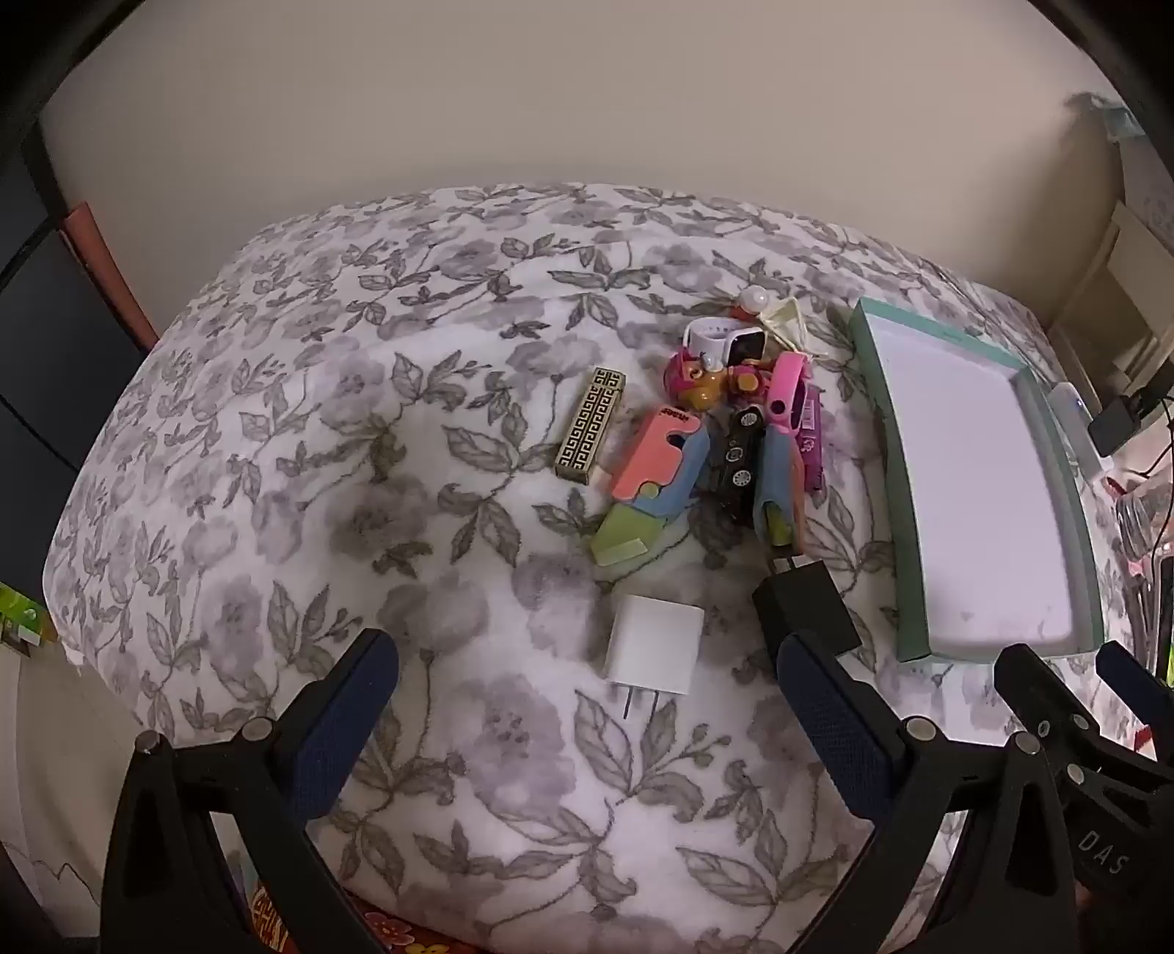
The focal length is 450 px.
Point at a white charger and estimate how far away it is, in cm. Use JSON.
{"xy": [654, 646], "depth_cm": 19.6}
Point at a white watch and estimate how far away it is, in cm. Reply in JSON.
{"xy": [723, 342], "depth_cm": 27.7}
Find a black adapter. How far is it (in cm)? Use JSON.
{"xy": [808, 610], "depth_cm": 19.6}
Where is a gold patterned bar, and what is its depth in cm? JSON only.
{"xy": [591, 425], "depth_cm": 26.6}
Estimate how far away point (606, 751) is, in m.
0.195
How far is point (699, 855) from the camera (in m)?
0.166
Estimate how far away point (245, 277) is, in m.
0.445
